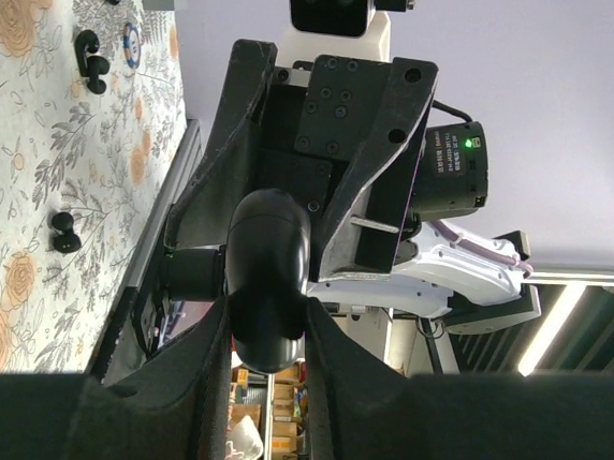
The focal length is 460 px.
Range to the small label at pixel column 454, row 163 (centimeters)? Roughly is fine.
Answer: 29 cm
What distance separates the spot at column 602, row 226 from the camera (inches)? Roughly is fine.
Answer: 35 in
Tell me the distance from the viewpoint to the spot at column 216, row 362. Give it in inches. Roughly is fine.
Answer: 4 in
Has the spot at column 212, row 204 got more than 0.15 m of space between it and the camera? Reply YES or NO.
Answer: YES
